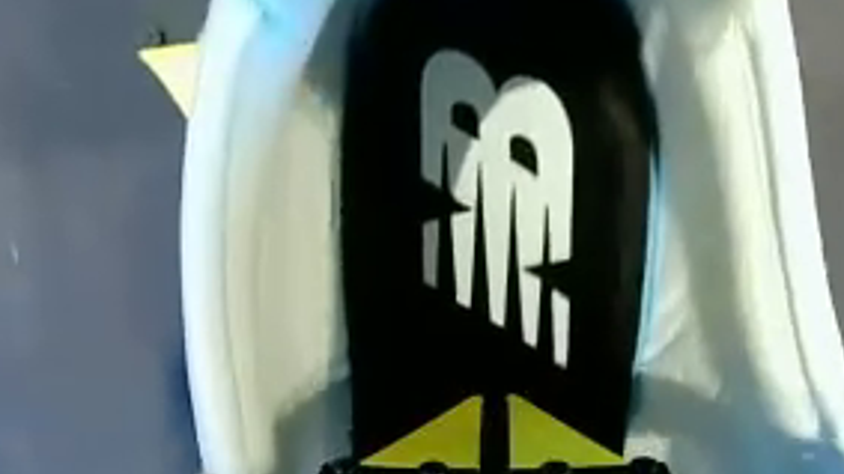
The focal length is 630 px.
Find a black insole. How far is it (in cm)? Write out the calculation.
Location: (499, 114)
Opposite edges: (341, 201), (648, 201)
Apparent span = 648 − 341 = 307 px
True span ≈ 5.6 cm
Depth = focal length × true span / apparent span = 630 × 5.6 / 307 = 11.5 cm
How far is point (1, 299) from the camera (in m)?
0.143
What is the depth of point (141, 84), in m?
0.146
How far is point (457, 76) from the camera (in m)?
0.111
